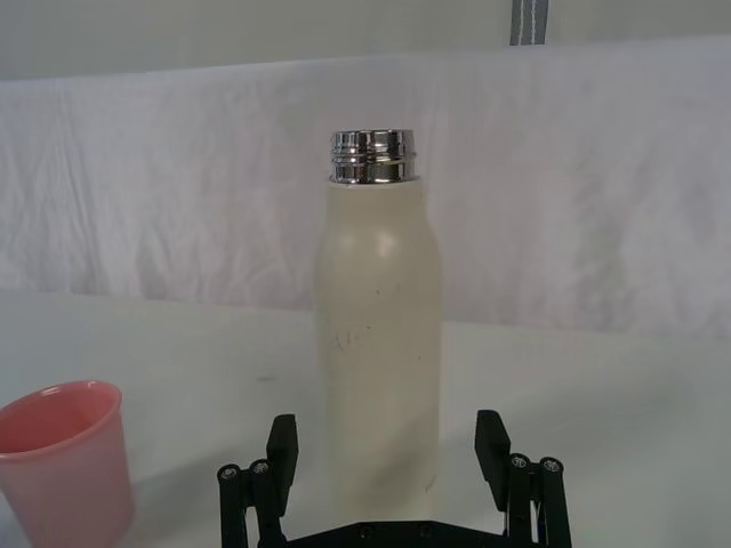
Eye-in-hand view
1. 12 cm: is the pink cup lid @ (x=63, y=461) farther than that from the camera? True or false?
True.
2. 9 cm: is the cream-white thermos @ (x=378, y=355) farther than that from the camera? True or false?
True.
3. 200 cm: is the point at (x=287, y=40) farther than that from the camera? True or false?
False.
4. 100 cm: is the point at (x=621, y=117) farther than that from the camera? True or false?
False.
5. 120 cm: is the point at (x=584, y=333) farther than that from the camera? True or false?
False.
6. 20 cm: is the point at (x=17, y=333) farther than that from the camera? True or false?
True.
